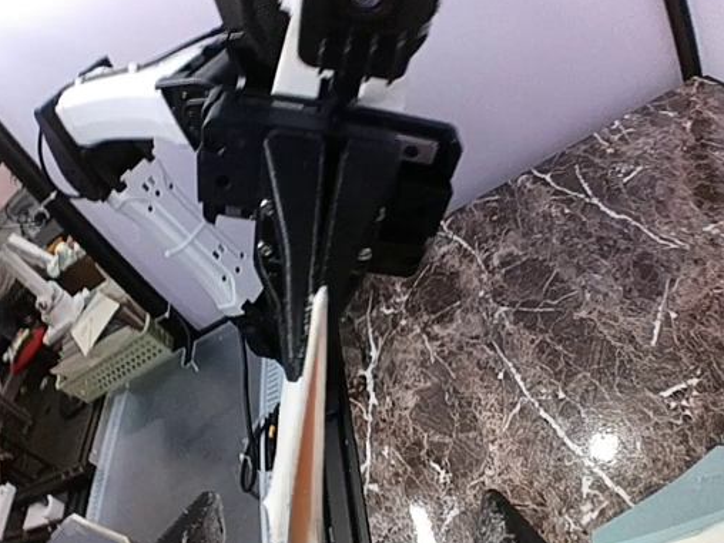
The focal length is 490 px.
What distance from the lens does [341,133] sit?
0.165 m

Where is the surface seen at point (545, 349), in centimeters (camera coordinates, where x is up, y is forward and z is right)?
(-8.0, 47.4, 18.8)

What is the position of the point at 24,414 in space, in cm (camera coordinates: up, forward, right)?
(-99.3, 272.2, -231.9)

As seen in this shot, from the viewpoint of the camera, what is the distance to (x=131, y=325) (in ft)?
2.602

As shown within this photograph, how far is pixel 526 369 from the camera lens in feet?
1.540

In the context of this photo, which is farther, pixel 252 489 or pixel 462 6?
pixel 462 6

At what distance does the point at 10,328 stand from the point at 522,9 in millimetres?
3541

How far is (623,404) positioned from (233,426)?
0.484 metres

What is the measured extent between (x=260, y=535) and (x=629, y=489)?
1.241 ft

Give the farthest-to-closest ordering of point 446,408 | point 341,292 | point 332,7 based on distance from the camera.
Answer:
point 446,408 > point 341,292 > point 332,7

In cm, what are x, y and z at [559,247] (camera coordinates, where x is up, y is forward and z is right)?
(2.9, 56.1, 24.0)

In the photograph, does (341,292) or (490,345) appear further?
(490,345)

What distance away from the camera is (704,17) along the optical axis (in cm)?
56.8

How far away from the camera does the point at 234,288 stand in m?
0.510

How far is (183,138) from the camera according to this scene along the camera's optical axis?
1.016 feet

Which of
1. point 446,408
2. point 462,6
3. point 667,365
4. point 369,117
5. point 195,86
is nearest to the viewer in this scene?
point 369,117

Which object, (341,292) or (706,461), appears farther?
(706,461)

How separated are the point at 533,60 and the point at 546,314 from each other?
38.5 centimetres

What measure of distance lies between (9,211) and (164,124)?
71.5 centimetres

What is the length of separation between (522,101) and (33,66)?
2.355ft

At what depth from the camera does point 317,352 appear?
0.439 feet

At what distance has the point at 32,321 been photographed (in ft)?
8.731

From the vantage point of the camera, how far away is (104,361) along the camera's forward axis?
2.655 ft
